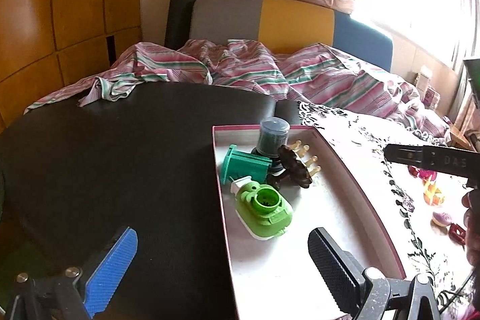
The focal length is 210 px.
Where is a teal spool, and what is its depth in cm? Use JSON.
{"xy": [246, 166], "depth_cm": 26.5}
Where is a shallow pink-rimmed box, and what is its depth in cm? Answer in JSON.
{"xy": [291, 268], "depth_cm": 19.0}
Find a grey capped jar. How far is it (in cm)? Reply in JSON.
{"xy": [272, 139], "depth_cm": 27.8}
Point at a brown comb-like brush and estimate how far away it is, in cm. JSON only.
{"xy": [296, 167], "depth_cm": 24.6}
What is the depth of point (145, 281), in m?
0.178
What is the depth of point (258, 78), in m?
0.670
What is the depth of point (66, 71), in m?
0.748
